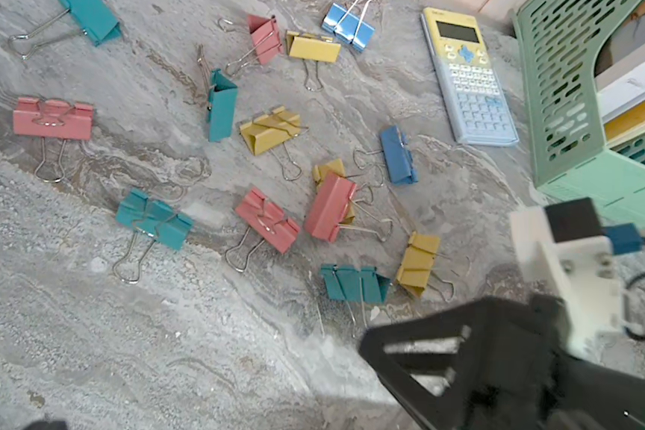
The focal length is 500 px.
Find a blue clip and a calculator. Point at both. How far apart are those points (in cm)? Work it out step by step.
Blue clip: pixel (349, 25), depth: about 51.7 cm
Calculator: pixel (471, 79), depth: about 55.0 cm
Gap in the image plane: about 14.4 cm
Depth gap = 55.0 - 51.7 = 3.3 cm
Distance = sqrt(gap in the image plane^2 + depth gap^2) = sqrt(14.4^2 + 3.3^2) = 14.8 cm
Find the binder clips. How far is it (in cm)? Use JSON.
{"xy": [267, 221], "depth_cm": 40.5}
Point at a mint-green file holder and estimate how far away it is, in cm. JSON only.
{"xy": [604, 16], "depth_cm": 53.2}
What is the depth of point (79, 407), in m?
0.31
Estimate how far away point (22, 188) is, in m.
0.35
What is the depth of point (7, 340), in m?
0.31
